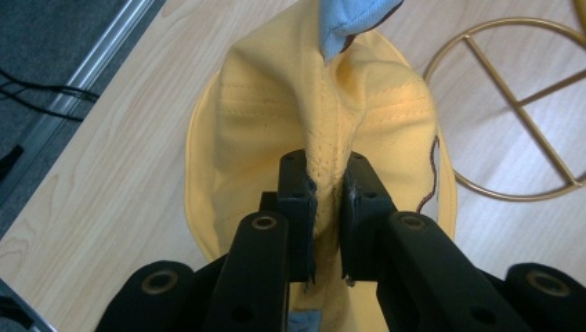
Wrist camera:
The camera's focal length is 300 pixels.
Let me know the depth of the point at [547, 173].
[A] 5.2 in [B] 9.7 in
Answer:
B
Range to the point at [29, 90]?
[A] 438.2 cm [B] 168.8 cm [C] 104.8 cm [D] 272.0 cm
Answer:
C
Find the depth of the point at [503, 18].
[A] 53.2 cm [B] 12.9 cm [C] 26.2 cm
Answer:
C
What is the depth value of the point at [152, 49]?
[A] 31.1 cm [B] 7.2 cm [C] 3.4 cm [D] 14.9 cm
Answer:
A
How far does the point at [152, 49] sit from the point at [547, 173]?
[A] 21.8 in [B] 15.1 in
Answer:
B
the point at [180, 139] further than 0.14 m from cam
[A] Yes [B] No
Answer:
A
